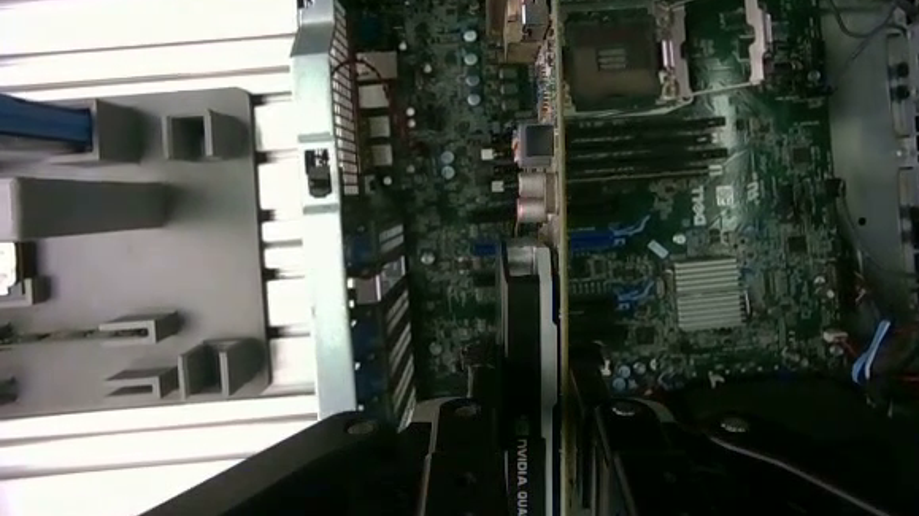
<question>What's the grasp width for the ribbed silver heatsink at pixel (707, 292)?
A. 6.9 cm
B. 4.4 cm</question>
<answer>B</answer>
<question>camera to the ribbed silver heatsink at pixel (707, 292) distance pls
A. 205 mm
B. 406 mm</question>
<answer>B</answer>
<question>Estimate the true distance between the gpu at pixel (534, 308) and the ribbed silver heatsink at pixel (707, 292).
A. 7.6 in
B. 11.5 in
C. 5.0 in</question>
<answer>B</answer>
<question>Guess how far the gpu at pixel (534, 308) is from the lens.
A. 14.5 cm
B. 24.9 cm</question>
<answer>A</answer>
